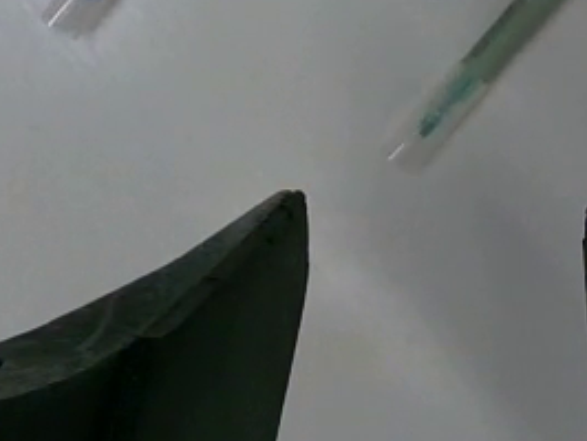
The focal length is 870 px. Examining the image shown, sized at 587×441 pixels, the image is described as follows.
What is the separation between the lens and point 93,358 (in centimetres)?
8.6

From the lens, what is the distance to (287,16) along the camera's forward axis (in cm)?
26.8

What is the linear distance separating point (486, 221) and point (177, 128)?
10.5 centimetres

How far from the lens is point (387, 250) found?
29.6 centimetres

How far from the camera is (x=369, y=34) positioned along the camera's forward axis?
0.872 ft

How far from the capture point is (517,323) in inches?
11.77

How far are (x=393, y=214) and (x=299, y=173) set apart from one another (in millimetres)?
34

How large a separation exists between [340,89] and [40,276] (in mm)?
124

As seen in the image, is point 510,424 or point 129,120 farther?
point 510,424

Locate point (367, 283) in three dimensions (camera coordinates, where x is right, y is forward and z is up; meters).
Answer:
(0.026, 0.302, -0.021)

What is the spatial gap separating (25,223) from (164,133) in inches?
2.31

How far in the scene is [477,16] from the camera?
0.257 m

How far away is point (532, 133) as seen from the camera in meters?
0.270

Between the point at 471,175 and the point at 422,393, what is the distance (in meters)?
0.085

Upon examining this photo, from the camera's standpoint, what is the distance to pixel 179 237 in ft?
1.004

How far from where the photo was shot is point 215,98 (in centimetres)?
28.3

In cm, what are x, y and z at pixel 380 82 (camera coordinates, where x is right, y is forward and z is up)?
(2.7, 27.2, 4.3)

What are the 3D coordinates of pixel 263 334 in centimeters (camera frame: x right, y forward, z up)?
(-0.4, 12.6, -1.5)

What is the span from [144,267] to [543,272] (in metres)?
0.135
